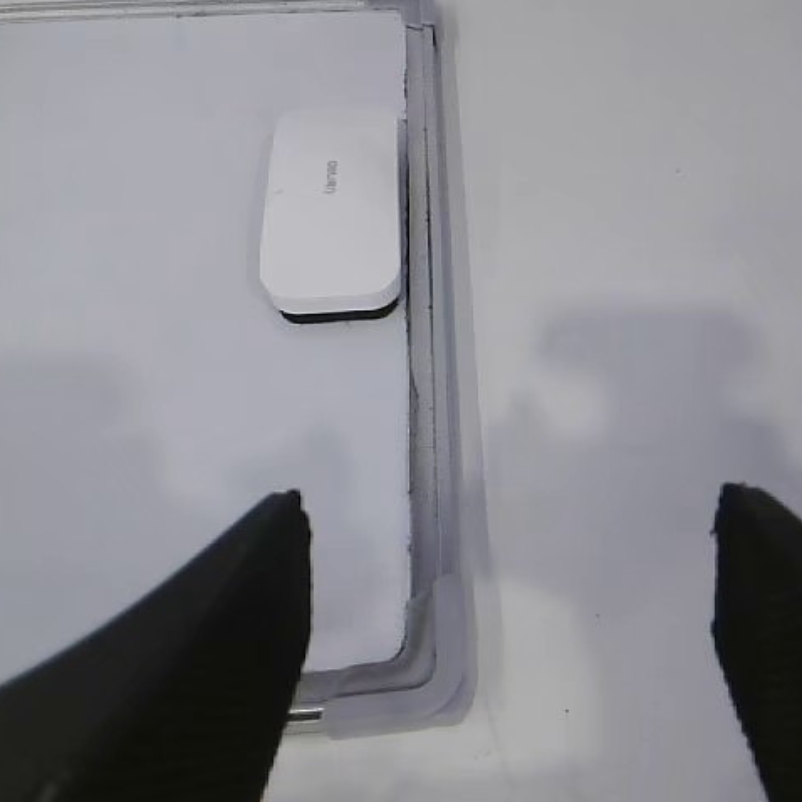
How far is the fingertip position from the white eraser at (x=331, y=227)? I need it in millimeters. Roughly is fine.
About 279 mm.
